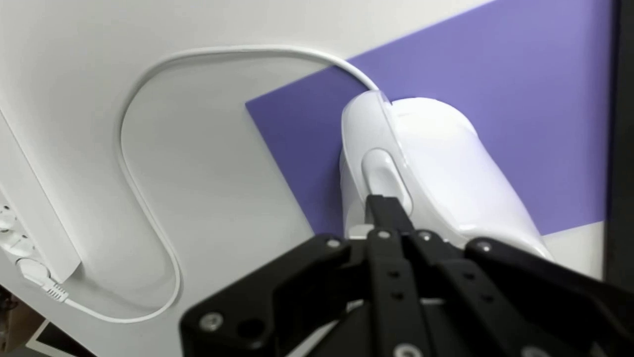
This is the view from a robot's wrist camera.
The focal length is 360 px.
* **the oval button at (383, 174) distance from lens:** 18.4 cm
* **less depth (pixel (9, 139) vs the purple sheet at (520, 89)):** the purple sheet at (520, 89)
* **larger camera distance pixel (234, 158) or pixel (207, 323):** pixel (234, 158)
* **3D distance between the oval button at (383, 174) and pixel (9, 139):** 39.5 cm
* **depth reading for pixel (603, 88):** 31.2 cm
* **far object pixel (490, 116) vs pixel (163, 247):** pixel (163, 247)
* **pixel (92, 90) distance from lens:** 34.2 cm
